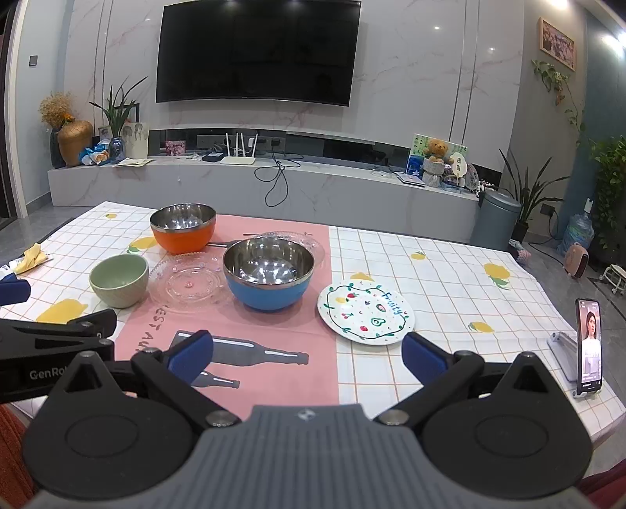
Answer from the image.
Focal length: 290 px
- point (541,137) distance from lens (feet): 5
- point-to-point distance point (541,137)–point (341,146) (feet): 5
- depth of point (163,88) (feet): 5
